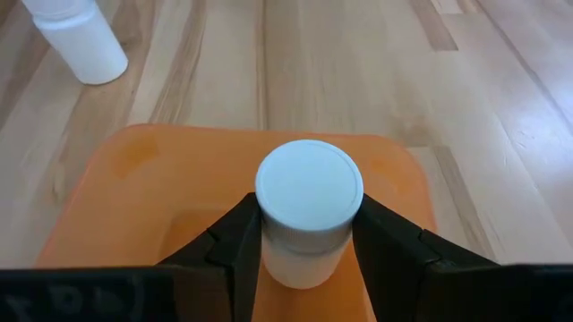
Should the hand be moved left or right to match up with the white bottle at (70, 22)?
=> left
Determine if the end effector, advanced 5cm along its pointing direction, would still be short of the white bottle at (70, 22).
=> yes
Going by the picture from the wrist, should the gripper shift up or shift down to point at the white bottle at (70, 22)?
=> up
